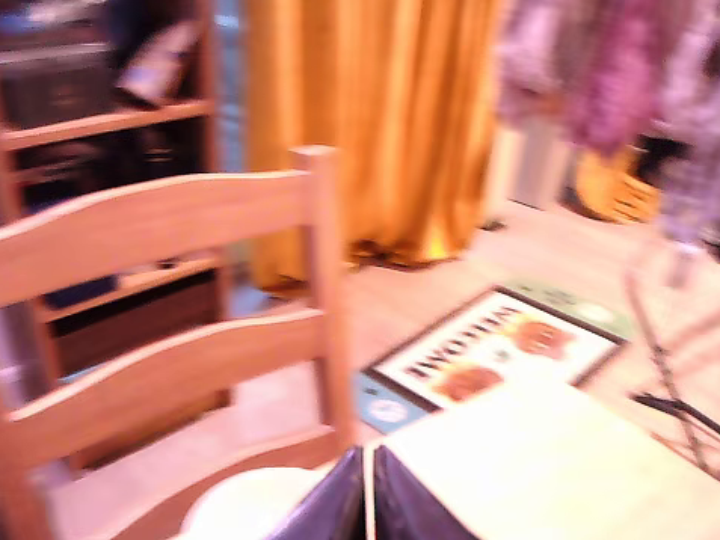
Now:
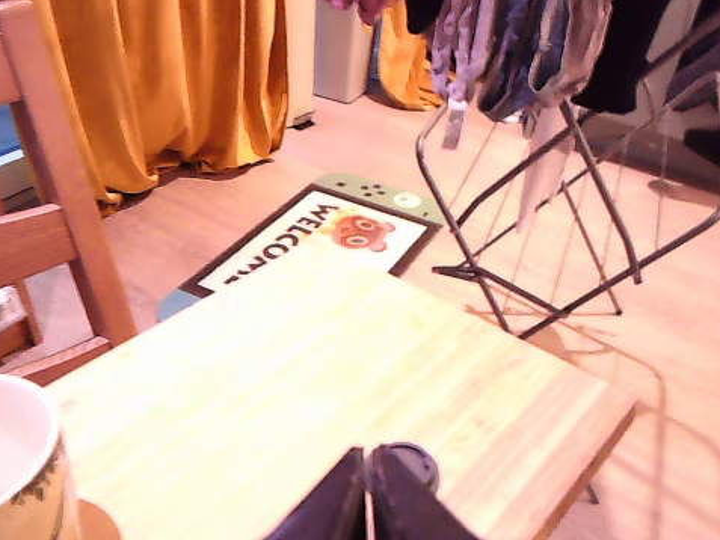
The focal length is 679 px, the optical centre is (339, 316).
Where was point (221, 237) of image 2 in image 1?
[403, 327]
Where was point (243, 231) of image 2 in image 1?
[425, 324]
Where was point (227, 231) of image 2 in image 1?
[409, 322]
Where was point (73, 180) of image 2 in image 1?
[334, 290]
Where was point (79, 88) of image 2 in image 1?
hidden
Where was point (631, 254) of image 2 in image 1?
out of view
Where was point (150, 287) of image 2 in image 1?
hidden
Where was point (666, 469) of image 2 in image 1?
out of view
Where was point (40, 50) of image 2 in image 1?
[331, 186]
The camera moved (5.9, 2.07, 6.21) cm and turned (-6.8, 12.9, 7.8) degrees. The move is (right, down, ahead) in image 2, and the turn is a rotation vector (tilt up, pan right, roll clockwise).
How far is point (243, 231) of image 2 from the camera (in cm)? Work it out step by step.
In image 1: (425, 324)
Lens distortion: small
Corrected for the turn = (425, 324) rotated by (6.8, -12.9, -7.8) degrees = (267, 242)
Shift in x = 267 - 243 = 24 px
Pixels from centre = 267 - 339 = -72 px
Depth = (focal length * move right - pixels from centre * move ahead) / shift = (679 * 5.9 - (-72) * 6.21) / 24 = (4006.1 - (-447.12)) / 24 = 4453.22 / 24 = 185.6 cm
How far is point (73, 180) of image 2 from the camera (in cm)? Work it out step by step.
In image 1: (334, 290)
Lens distortion: small
Corrected for the turn = (334, 290) rotated by (6.8, -12.9, -7.8) degrees = (168, 218)
Shift in x = 168 - 73 = 95 px
Pixels from centre = 168 - 339 = -171 px
Depth = (focal length * move right - pixels from centre * move ahead) / shift = (679 * 5.9 - (-171) * 6.21) / 95 = (4006.1 - (-1061.91)) / 95 = 5068.01 / 95 = 53.3 cm
